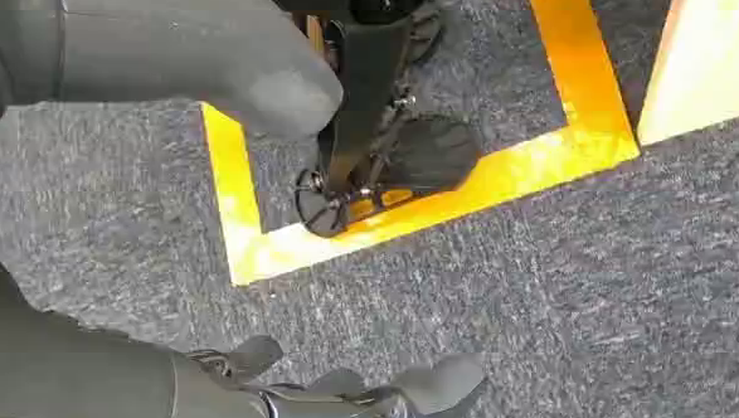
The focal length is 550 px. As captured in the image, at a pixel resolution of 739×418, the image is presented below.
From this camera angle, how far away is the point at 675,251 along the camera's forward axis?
596 mm

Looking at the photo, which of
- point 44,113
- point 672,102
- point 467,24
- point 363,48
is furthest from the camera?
point 44,113

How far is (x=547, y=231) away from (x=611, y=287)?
9.3cm

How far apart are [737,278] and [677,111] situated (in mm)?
182

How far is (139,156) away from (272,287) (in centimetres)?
35.3

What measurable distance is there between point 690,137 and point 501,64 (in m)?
0.23

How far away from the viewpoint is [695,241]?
59.1cm

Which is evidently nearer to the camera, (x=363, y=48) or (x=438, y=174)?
(x=363, y=48)

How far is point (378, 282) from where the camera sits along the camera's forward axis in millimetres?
715

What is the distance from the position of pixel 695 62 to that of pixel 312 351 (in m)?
0.54

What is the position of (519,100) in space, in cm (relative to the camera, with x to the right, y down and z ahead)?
(18.5, -13.5, 69.7)

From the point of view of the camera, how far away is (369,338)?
704mm

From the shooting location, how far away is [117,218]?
89.8 centimetres

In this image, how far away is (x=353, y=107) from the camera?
469 millimetres

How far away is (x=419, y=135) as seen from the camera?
0.71 m

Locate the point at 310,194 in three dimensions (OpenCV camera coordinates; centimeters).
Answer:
(-8.2, -1.9, 74.5)

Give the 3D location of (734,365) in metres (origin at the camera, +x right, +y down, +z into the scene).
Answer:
(0.363, 0.157, 0.551)

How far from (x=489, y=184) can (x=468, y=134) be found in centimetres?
6.9

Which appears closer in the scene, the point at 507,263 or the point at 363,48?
the point at 363,48

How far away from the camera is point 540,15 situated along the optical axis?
709mm

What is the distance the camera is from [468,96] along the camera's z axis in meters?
0.72

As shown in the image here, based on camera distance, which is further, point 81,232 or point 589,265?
point 81,232

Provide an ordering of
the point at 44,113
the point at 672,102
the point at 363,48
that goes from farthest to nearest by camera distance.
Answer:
the point at 44,113, the point at 672,102, the point at 363,48
